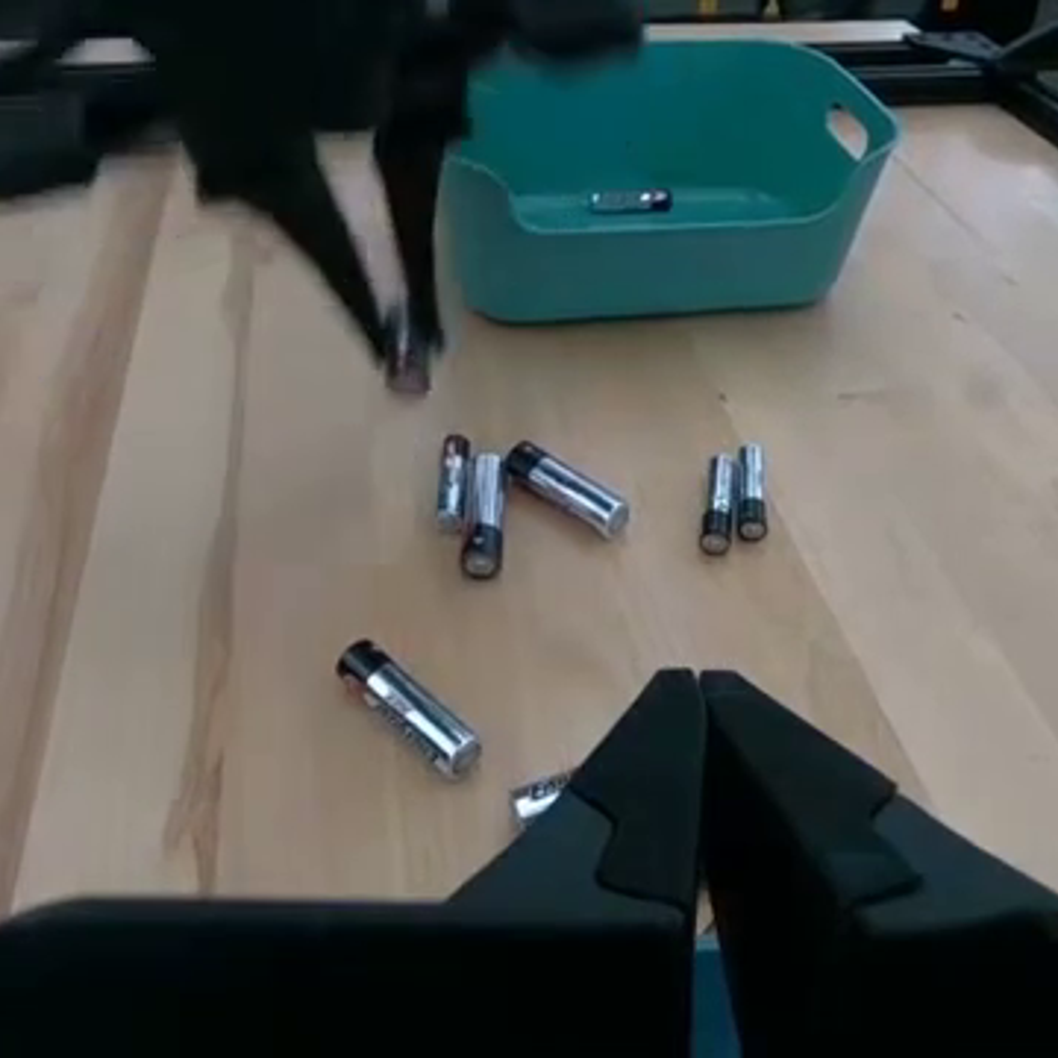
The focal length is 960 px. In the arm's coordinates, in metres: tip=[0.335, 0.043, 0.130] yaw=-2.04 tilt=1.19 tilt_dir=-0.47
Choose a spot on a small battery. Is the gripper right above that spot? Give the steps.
Small battery: pixel (371, 674)
Where the gripper would land: below the image
Offset right in the image ≈ -0.080 m
Offset up in the image ≈ 0.104 m
Image right, in the arm's axes = (cos(yaw), sin(yaw)) = (cos(-2.04), sin(-2.04)) = (-0.452, -0.892)
Image up, in the arm's axes = (-sin(yaw), cos(yaw)) = (0.892, -0.452)
Move = offset right × image right + offset up × image up = -0.080 × (-0.452, -0.892) + 0.104 × (0.892, -0.452) = (0.129, 0.024) m
Goal = tip + move = (0.335, 0.043) + (0.129, 0.024) = (0.464, 0.067) m
Distance to move = √(0.129² + 0.024²) = 0.131 m
Lined up (within 0.02 m)? 0.131 ≥ 0.02, so no
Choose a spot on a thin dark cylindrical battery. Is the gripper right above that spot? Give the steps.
Thin dark cylindrical battery: pixel (480, 553)
Where the gripper would land: below the image
Offset right in the image ≈ -0.054 m
Offset up in the image ≈ 0.154 m
Image right, in the arm's axes = (cos(yaw), sin(yaw)) = (cos(-2.04), sin(-2.04)) = (-0.452, -0.892)
Image up, in the arm's axes = (-sin(yaw), cos(yaw)) = (0.892, -0.452)
Move = offset right × image right + offset up × image up = -0.054 × (-0.452, -0.892) + 0.154 × (0.892, -0.452) = (0.162, -0.021) m
Goal = tip + move = (0.335, 0.043) + (0.162, -0.021) = (0.497, 0.022) m
Distance to move = √(0.162² + (-0.021)²) = 0.163 m
Lined up (within 0.02 m)? 0.163 ≥ 0.02, so no
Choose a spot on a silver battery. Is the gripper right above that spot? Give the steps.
Silver battery: pixel (456, 451)
Where the gripper would land: below the image
Offset right in the image ≈ -0.068 m
Offset up in the image ≈ 0.208 m
Image right, in the arm's axes = (cos(yaw), sin(yaw)) = (cos(-2.04), sin(-2.04)) = (-0.452, -0.892)
Image up, in the arm's axes = (-sin(yaw), cos(yaw)) = (0.892, -0.452)
Move = offset right × image right + offset up × image up = -0.068 × (-0.452, -0.892) + 0.208 × (0.892, -0.452) = (0.216, -0.033) m
Goal = tip + move = (0.335, 0.043) + (0.216, -0.033) = (0.551, 0.010) m
Distance to move = √(0.216² + (-0.033)²) = 0.219 m
Lined up (within 0.02 m)? 0.219 ≥ 0.02, so no
